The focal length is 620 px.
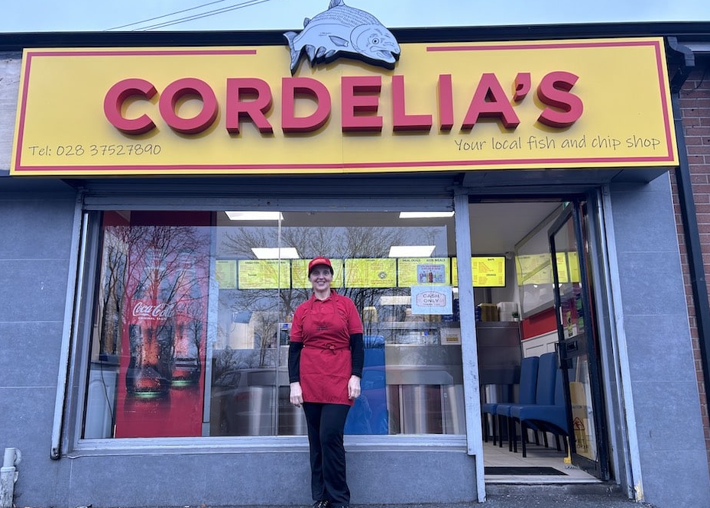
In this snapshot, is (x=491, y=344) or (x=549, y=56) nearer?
(x=549, y=56)

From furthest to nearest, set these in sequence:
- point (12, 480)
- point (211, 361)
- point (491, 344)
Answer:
1. point (491, 344)
2. point (211, 361)
3. point (12, 480)

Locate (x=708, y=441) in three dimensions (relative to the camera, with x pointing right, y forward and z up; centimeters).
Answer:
(261, 462, -138)

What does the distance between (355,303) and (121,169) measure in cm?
214

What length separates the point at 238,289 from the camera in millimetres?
5349

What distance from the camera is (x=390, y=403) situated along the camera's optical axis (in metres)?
5.03

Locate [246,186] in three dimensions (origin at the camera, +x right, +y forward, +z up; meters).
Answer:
(-0.86, 4.94, 0.53)

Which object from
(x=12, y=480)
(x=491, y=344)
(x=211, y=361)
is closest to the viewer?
(x=12, y=480)

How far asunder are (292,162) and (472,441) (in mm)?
2414

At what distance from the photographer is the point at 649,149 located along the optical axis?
14.7ft

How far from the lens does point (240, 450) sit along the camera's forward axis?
4503 mm

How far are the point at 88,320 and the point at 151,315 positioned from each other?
52cm

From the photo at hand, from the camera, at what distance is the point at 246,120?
15.3 feet

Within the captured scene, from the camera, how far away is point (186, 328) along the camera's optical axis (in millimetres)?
5175

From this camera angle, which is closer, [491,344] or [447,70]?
[447,70]

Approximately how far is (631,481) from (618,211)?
201cm

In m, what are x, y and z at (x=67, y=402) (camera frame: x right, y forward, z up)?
(-2.12, 4.55, -1.09)

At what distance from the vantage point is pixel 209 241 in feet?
17.6

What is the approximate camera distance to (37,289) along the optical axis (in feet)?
15.5

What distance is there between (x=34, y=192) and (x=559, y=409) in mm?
5136

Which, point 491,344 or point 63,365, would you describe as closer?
point 63,365

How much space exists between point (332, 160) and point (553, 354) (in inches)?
141

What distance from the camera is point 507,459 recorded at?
6101 millimetres
